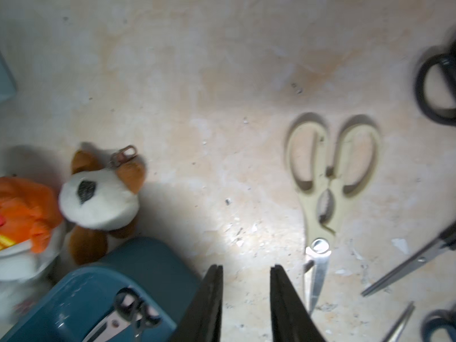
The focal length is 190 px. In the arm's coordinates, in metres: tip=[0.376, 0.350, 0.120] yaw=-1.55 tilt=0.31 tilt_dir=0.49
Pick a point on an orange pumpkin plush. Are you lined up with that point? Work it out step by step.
Orange pumpkin plush: at (13, 213)
Spot straight below the gripper: (254, 200)
Error right in the picture ≈ -0.214 m
Error up in the picture ≈ -0.003 m
Picture right, in the arm's axes = (cos(yaw), sin(yaw)) = (cos(-1.55), sin(-1.55)) = (0.021, -1.000)
Picture up, in the arm's axes = (-sin(yaw), cos(yaw)) = (1.000, 0.021)
Move = error right × picture right + error up × picture up = -0.214 × (0.021, -1.000) + (-0.003) × (1.000, 0.021) = (-0.007, 0.214) m
New position = tip + move = (0.376, 0.350) + (-0.007, 0.214) = (0.369, 0.564) m
Distance to move = √((-0.007)² + 0.214²) = 0.214 m
Lined up (within 0.02 m)? 0.214 ≥ 0.02, so no
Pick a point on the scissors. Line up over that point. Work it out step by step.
Scissors: at (323, 230)
Spot straight below the gripper: (254, 200)
Error right in the picture ≈ 0.068 m
Error up in the picture ≈ -0.026 m
Picture right, in the arm's axes = (cos(yaw), sin(yaw)) = (cos(-1.55), sin(-1.55)) = (0.021, -1.000)
Picture up, in the arm's axes = (-sin(yaw), cos(yaw)) = (1.000, 0.021)
Move = error right × picture right + error up × picture up = 0.068 × (0.021, -1.000) + (-0.026) × (1.000, 0.021) = (-0.025, -0.069) m
New position = tip + move = (0.376, 0.350) + (-0.025, -0.069) = (0.351, 0.281) m
Distance to move = √((-0.025)² + (-0.069)²) = 0.073 m
Lined up before the move (within 0.02 m)? 0.073 ≥ 0.02, so no
